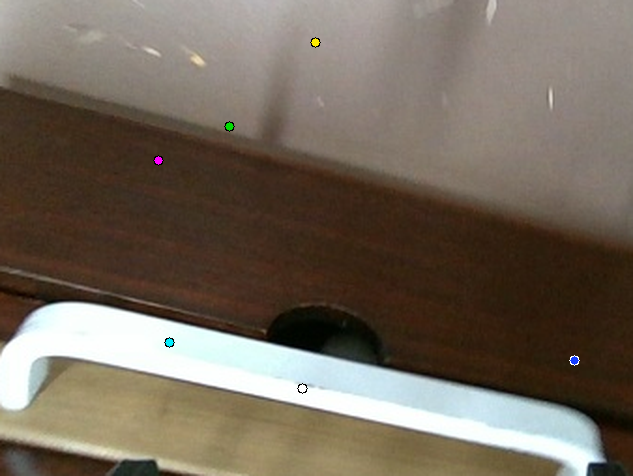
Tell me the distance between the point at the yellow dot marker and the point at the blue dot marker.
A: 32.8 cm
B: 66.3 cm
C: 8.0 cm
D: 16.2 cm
D
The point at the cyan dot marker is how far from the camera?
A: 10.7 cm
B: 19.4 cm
B
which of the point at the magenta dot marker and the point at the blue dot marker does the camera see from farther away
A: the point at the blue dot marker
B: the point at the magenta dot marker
B
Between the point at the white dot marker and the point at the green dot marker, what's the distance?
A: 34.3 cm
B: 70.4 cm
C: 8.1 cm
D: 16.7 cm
D
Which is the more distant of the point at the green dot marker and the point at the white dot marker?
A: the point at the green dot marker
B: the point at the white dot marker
A
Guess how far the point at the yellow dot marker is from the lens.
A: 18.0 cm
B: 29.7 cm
B
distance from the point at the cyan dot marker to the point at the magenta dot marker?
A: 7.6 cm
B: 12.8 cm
B
